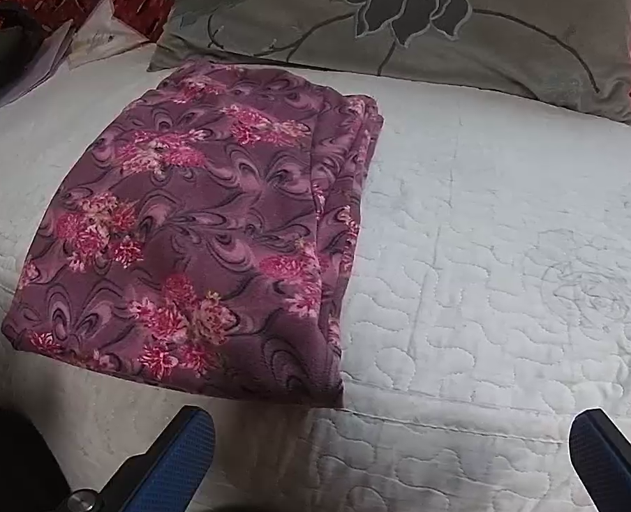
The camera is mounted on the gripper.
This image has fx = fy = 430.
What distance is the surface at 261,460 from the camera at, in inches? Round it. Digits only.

8

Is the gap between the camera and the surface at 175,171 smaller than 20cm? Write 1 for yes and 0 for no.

0

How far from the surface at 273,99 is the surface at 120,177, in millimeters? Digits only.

146

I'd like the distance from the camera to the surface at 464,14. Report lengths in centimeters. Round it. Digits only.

42

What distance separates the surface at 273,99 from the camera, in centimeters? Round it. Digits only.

34

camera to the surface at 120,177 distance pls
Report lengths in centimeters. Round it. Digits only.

26

